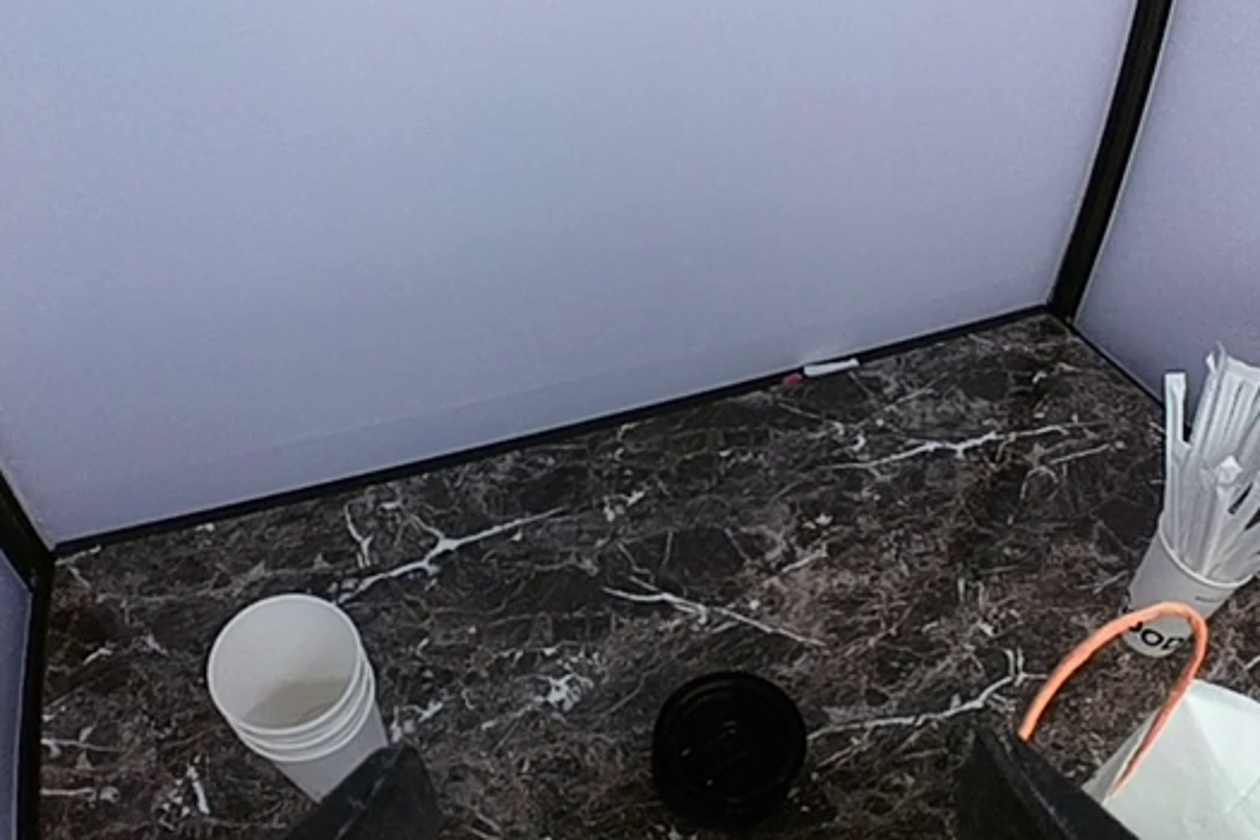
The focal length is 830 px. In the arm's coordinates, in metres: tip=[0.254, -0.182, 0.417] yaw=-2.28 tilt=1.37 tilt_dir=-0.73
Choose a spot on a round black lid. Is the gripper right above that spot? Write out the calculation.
Round black lid: pixel (728, 742)
Going straight down, the gripper lands: below the picture
Gap right in the picture ≈ 0.052 m
Gap up in the picture ≈ 0.192 m
Picture right, in the arm's axes = (cos(yaw), sin(yaw)) = (cos(-2.28), sin(-2.28)) = (-0.651, -0.759)
Picture up, in the arm's axes = (-sin(yaw), cos(yaw)) = (0.759, -0.651)
Move = gap right * picture right + gap up * picture up = 0.052 * (-0.651, -0.759) + 0.192 * (0.759, -0.651) = (0.112, -0.164) m
Goal = tip + move = (0.254, -0.182) + (0.112, -0.164) = (0.366, -0.346) m
Distance to move = sqrt(0.112^2 + (-0.164)^2) = 0.199 m
Lined up (within 0.02 m)? 0.199 >= 0.02, so no
